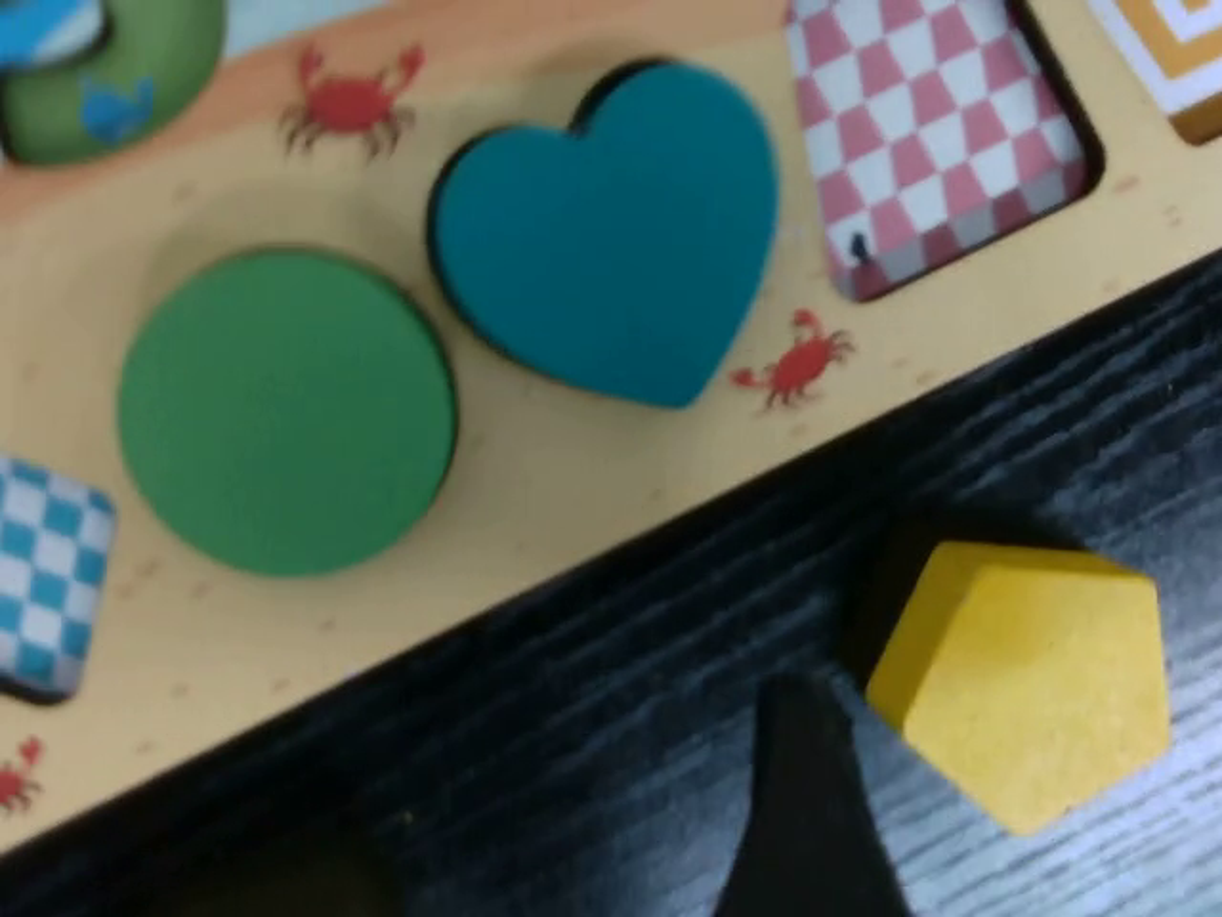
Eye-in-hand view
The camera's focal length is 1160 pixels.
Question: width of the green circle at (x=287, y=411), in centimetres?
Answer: 3.5 cm

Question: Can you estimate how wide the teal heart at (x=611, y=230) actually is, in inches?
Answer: 1.4 in

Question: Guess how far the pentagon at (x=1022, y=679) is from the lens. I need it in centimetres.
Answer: 14.4 cm

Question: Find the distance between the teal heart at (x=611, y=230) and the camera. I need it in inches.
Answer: 4.9 in

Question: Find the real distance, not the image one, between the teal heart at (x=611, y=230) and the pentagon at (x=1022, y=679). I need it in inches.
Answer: 2.9 in

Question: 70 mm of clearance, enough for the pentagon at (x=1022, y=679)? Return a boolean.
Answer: True

